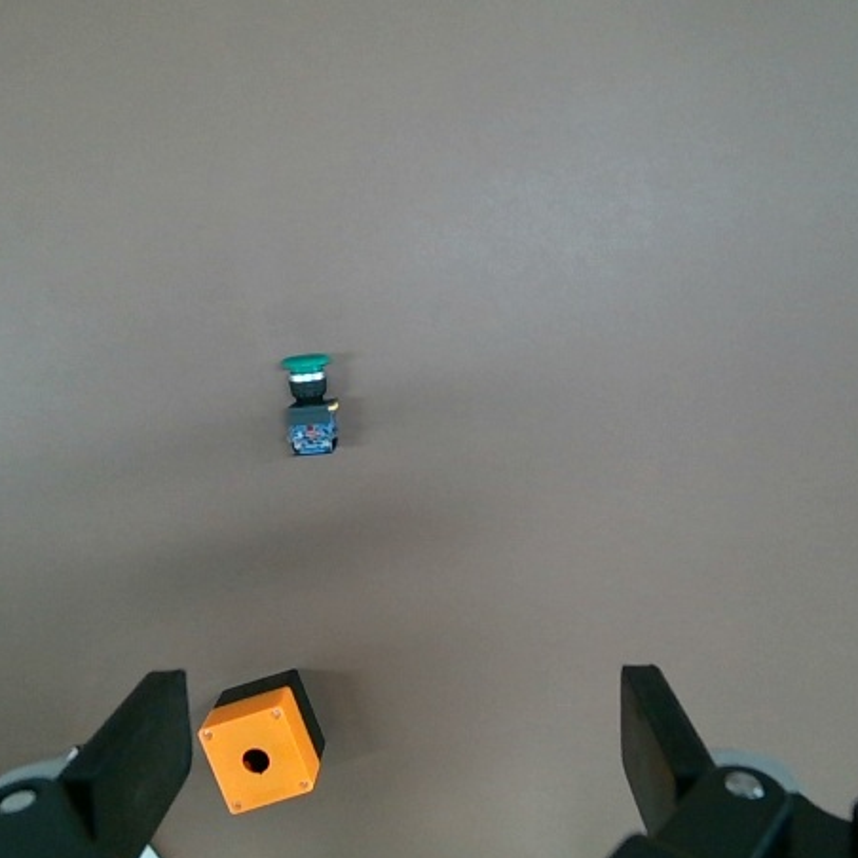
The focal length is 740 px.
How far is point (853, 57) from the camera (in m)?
0.571
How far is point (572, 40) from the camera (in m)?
0.567
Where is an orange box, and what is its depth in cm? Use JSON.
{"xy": [262, 737], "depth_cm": 58.7}
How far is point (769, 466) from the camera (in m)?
0.619
